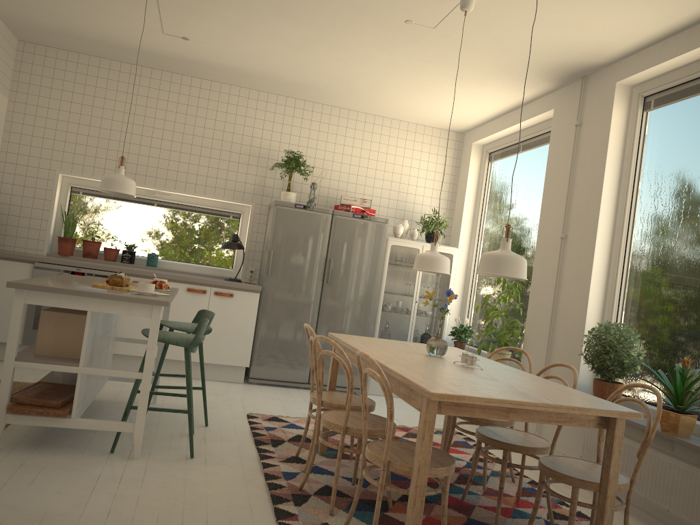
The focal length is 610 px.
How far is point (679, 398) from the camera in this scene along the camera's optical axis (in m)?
3.27

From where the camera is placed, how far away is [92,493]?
108 inches

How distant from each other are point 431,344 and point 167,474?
5.03 feet

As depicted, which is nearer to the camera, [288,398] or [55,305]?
[55,305]

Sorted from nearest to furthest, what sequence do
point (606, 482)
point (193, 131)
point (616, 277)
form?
point (606, 482) → point (616, 277) → point (193, 131)

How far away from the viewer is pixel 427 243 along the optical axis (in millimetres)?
6194

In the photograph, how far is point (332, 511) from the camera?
2.82 metres

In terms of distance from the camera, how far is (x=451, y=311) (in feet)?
21.2

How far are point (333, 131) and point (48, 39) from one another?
2.81 meters

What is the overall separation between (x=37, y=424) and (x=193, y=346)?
864 millimetres

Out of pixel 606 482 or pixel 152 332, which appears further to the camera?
pixel 152 332

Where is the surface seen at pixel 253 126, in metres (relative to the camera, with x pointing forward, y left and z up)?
(6.21, 0.99, 1.35)

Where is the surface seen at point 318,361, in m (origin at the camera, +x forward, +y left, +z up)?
(3.06, 0.16, -0.52)

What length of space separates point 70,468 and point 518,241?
412 centimetres

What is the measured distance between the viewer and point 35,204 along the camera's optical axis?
572 cm

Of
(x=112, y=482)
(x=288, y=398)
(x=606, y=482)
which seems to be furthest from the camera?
(x=288, y=398)

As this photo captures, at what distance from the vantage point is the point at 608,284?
425 centimetres

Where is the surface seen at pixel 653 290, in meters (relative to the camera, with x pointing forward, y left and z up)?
(3.87, -1.94, -0.21)

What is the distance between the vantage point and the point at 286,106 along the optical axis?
20.6 feet

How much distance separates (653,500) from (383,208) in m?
3.97

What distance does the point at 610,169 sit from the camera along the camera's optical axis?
4258mm

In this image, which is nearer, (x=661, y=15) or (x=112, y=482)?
(x=112, y=482)

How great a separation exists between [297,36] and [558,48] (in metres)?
1.91
